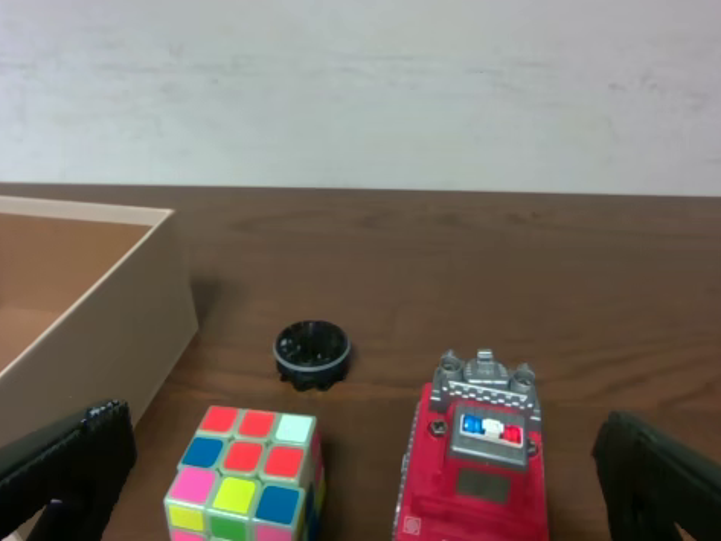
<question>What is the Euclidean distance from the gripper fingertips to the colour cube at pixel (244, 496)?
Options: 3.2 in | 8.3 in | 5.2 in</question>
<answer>5.2 in</answer>
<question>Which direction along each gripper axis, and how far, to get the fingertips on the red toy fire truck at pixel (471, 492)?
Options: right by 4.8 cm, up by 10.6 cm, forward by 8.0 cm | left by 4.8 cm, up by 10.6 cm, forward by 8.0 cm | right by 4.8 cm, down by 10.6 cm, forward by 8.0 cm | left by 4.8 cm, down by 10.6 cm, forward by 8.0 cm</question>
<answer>right by 4.8 cm, down by 10.6 cm, forward by 8.0 cm</answer>
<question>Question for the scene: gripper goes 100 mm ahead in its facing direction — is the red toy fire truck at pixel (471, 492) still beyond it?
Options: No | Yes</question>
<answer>No</answer>
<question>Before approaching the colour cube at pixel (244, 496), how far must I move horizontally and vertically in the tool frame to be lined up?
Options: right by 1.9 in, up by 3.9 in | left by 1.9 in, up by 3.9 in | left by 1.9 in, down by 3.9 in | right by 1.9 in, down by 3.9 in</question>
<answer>left by 1.9 in, down by 3.9 in</answer>
